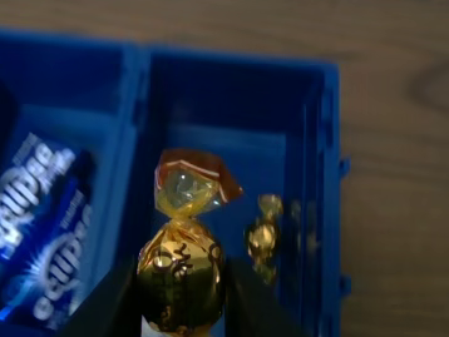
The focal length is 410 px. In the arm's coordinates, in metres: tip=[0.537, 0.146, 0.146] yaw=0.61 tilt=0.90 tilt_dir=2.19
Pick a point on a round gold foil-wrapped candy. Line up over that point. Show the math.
Round gold foil-wrapped candy: pixel (181, 264)
Going straight down, the gripper lands at: (189, 258)
Offset right in the picture ≈ -0.002 m
Offset up in the picture ≈ -0.002 m
Picture right, in the arm's axes = (cos(yaw), sin(yaw)) = (cos(0.61), sin(0.61)) = (0.820, 0.573)
Picture up, in the arm's axes = (-sin(yaw), cos(yaw)) = (-0.573, 0.820)
Move = offset right × picture right + offset up × picture up = -0.002 × (0.820, 0.573) + (-0.002) × (-0.573, 0.820) = (0.000, -0.003) m
Target = tip + move = (0.537, 0.146) + (0.000, -0.003) = (0.537, 0.143) m
Length of the move = √(0.000² + (-0.003)²) = 0.003 m
Lined up before moving (within 0.02 m)? 0.003 < 0.02, so yes
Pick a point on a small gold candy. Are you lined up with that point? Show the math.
Small gold candy: pixel (264, 232)
Going straight down, the gripper lands at: (189, 258)
Offset right in the picture ≈ 0.041 m
Offset up in the picture ≈ 0.031 m
Picture right, in the arm's axes = (cos(yaw), sin(yaw)) = (cos(0.61), sin(0.61)) = (0.820, 0.573)
Picture up, in the arm's axes = (-sin(yaw), cos(yaw)) = (-0.573, 0.820)
Move = offset right × picture right + offset up × picture up = 0.041 × (0.820, 0.573) + 0.031 × (-0.573, 0.820) = (0.016, 0.049) m
Target = tip + move = (0.537, 0.146) + (0.016, 0.049) = (0.553, 0.195) m
Length of the move = √(0.016² + 0.049²) = 0.052 m
Lined up (within 0.02 m)? 0.052 ≥ 0.02, so no
